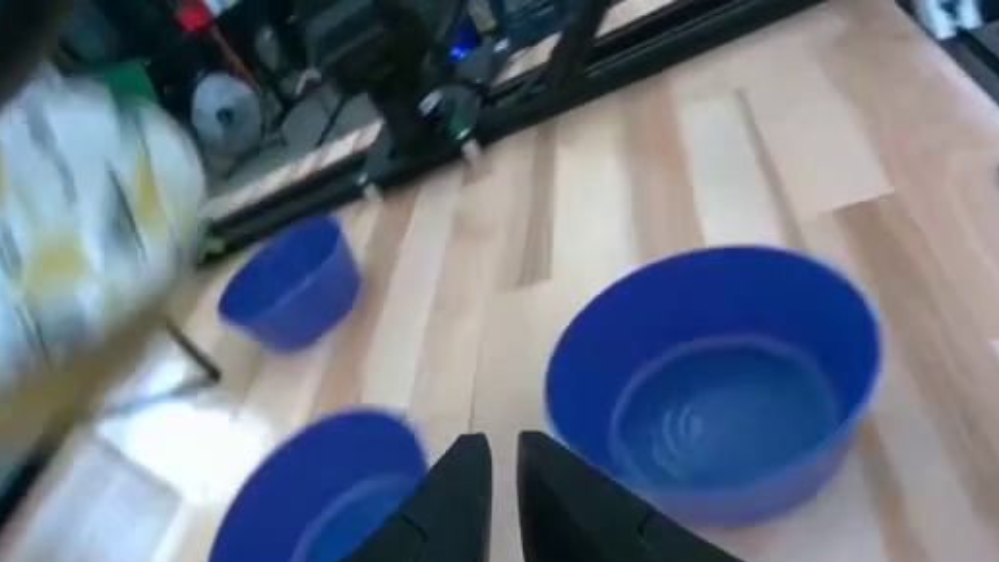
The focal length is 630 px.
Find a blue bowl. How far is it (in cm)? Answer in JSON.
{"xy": [709, 380], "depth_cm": 28.6}
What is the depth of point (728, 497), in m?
0.204
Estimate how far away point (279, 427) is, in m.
0.442
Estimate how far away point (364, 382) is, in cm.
42.6
